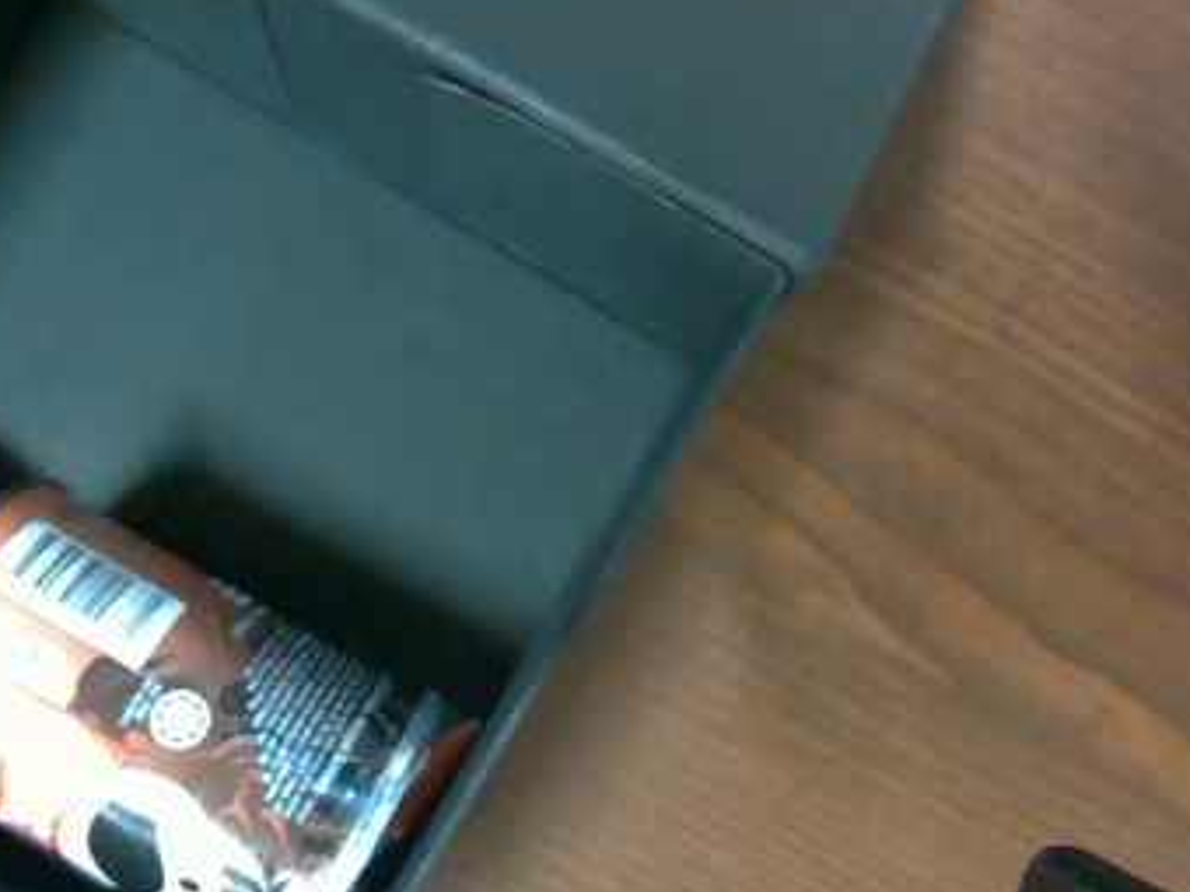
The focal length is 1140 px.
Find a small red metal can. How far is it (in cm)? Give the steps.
Pixel: (96, 690)
Opposite edges: (66, 860), (237, 587)
Span in the image = √((237 - 66)² + (860 - 587)²) = 322 px
Physical span ≈ 6.2 cm
Depth = focal length · physical span / span in the image = 1140 · 6.2 / 322 = 22.0 cm
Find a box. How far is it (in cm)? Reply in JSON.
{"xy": [292, 211], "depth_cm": 28.8}
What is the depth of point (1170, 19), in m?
0.292
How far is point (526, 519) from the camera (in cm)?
28.1
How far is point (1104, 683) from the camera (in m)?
0.277
